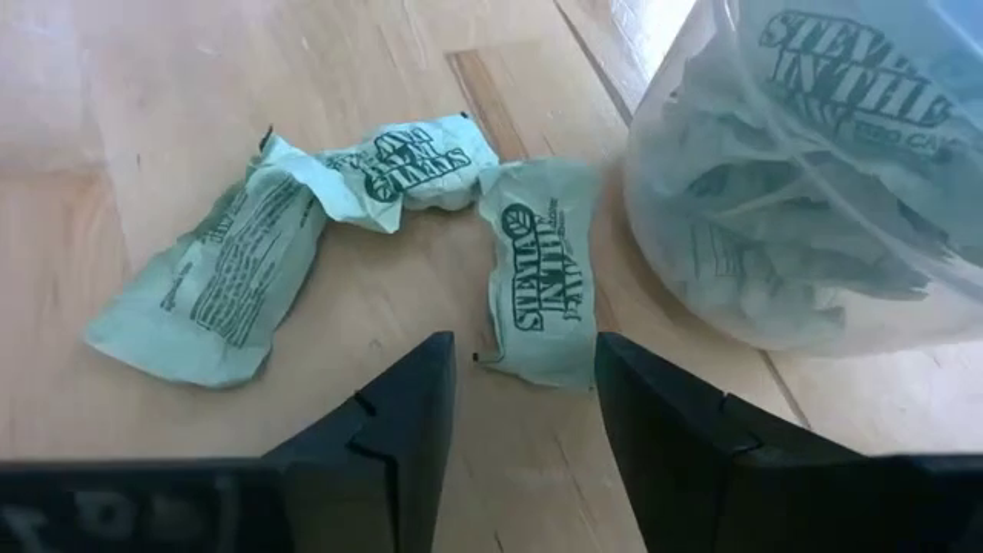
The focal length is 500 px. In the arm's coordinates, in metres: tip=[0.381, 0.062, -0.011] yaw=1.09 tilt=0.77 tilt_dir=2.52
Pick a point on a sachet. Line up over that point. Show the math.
Sachet: pixel (546, 269)
Going straight down, the gripper lands at: (538, 358)
Offset right in the picture ≈ 0.002 m
Offset up in the picture ≈ 0.020 m
Picture right, in the arm's axes = (cos(yaw), sin(yaw)) = (cos(1.09), sin(1.09)) = (0.462, 0.887)
Picture up, in the arm's axes = (-sin(yaw), cos(yaw)) = (-0.887, 0.462)
Move = offset right × picture right + offset up × picture up = 0.002 × (0.462, 0.887) + 0.020 × (-0.887, 0.462) = (-0.017, 0.011) m
New position = tip + move = (0.381, 0.062) + (-0.017, 0.011) = (0.364, 0.073) m
Distance to move = √((-0.017)² + 0.011²) = 0.02025 m
Lined up before the move (within 0.02 m)? 0.02025 ≥ 0.02, so no
